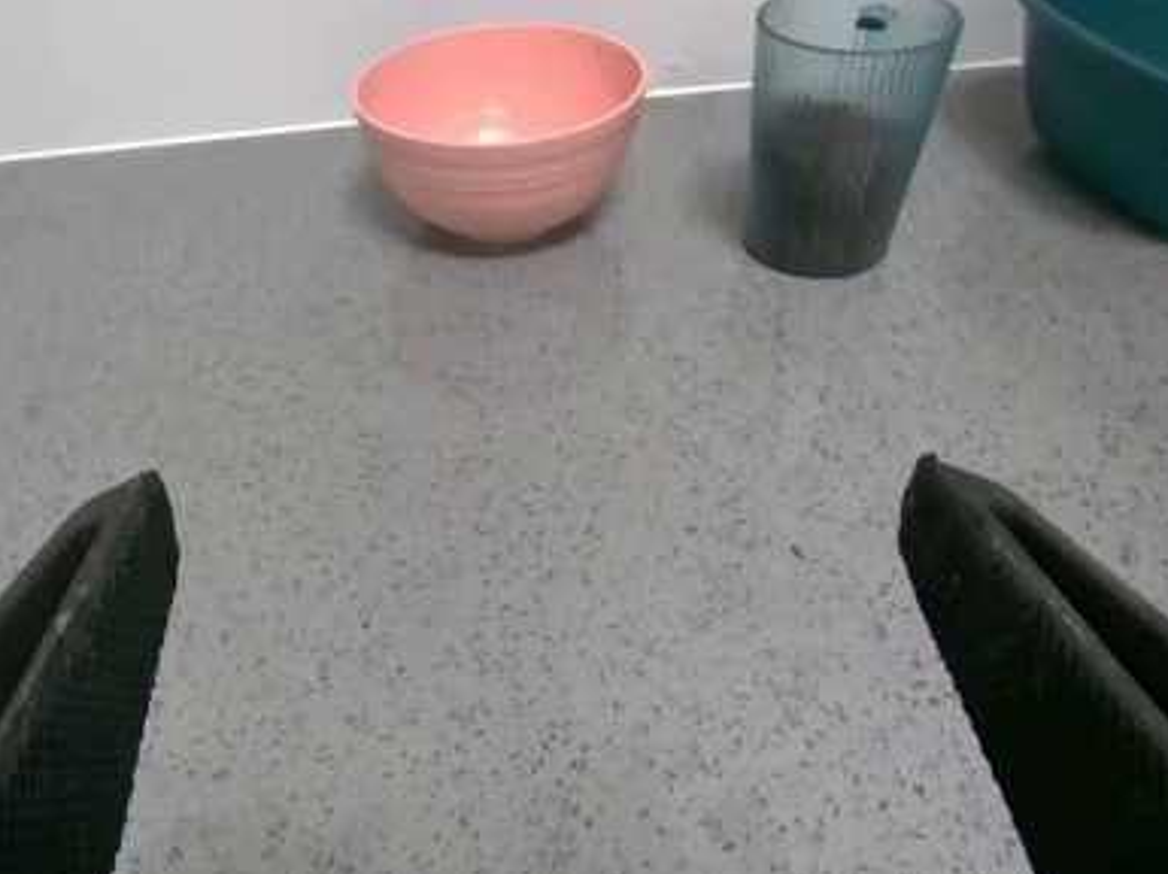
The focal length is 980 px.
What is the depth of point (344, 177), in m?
0.585
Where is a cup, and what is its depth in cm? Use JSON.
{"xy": [844, 135], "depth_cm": 41.7}
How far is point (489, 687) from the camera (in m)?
0.321
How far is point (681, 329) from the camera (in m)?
0.453
